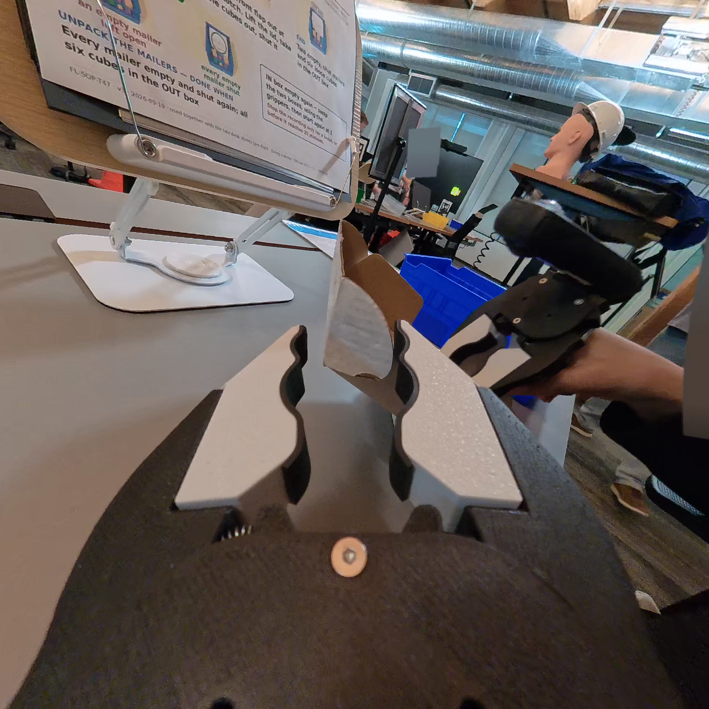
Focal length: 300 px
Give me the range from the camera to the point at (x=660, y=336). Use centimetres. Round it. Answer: 182 centimeters
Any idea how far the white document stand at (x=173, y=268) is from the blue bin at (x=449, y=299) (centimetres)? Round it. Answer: 37 centimeters
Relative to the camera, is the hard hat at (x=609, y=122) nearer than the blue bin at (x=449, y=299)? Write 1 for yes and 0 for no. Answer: 0
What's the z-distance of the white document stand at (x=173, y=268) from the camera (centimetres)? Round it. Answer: 35 centimeters
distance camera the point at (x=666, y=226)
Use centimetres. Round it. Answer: 127 centimeters
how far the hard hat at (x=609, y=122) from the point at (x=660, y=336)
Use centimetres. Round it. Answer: 125 centimeters
